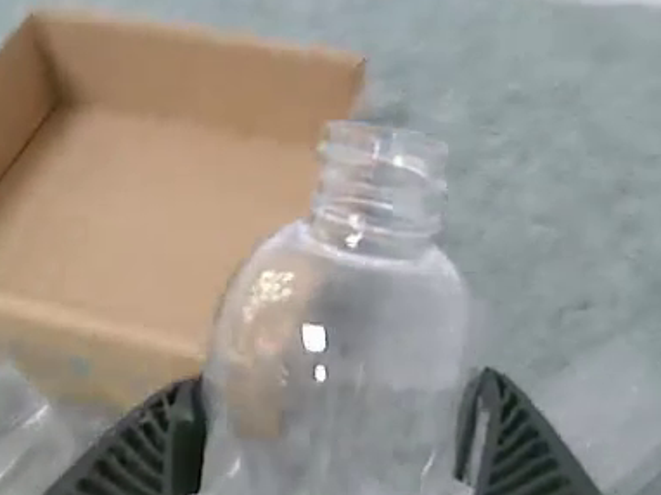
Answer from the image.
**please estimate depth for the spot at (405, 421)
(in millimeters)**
126

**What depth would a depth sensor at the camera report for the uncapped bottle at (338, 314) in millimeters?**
126

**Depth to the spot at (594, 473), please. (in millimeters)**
267

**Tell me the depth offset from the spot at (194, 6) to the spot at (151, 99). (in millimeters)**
-71

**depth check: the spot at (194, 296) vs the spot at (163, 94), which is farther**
spot at (163, 94)

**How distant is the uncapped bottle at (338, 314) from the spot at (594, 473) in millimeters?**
180

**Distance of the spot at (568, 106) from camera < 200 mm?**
No.

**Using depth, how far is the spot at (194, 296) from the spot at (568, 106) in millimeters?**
212

